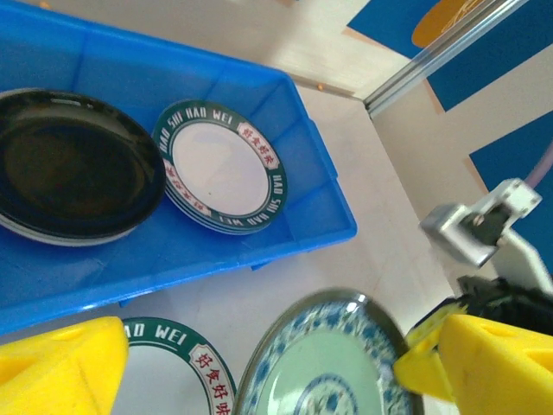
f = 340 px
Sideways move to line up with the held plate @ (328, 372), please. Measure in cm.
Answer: right: 3.1 centimeters
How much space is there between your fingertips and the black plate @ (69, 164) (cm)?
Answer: 27.7 centimeters
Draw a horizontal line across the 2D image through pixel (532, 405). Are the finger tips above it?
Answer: yes
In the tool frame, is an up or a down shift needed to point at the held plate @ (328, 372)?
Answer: down
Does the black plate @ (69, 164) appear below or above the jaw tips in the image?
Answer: above
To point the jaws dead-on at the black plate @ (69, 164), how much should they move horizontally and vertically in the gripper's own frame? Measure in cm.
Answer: left: 18.2 centimeters / down: 2.1 centimeters
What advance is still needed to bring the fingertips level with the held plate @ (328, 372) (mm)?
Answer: 78 millimeters
